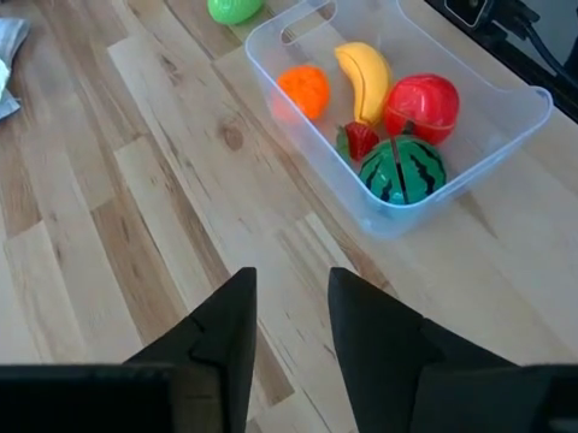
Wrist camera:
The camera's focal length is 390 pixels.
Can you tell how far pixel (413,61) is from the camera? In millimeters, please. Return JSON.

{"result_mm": 379}

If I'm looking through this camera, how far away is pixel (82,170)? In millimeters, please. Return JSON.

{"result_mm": 374}

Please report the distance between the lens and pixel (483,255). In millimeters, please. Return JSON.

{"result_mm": 306}

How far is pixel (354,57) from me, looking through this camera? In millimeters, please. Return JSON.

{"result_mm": 345}

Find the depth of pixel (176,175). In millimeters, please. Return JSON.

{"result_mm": 359}

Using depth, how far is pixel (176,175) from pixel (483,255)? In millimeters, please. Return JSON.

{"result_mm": 268}

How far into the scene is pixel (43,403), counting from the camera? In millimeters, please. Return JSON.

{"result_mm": 34}

